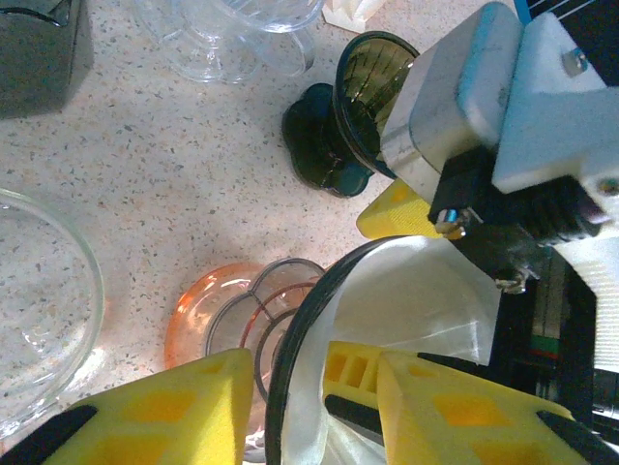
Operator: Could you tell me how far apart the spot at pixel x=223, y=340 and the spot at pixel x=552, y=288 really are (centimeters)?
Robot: I'd say 12.2 centimeters.
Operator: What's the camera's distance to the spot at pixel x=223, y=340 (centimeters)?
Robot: I'd say 15.9 centimeters.
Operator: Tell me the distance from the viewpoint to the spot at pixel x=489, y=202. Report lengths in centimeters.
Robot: Depth: 6.2 centimeters.
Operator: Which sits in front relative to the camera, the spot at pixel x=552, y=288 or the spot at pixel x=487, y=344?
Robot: The spot at pixel x=552, y=288.
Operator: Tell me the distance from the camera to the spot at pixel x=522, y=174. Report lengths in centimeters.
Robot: About 5.7 centimeters from the camera.
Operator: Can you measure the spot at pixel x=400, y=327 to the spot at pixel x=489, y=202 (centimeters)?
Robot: The distance is about 9.3 centimeters.
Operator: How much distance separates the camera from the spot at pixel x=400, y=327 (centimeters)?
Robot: I'd say 14.5 centimeters.
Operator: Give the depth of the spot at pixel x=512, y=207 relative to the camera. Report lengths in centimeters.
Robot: Around 6.1 centimeters.
